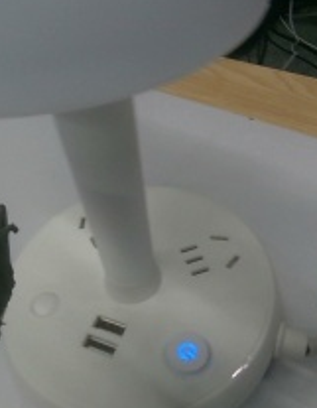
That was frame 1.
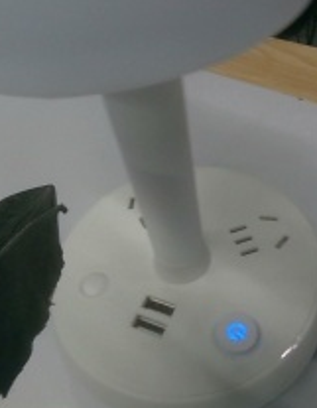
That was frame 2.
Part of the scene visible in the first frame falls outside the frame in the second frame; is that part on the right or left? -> Right.
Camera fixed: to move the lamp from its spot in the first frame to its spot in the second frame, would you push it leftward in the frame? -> No.
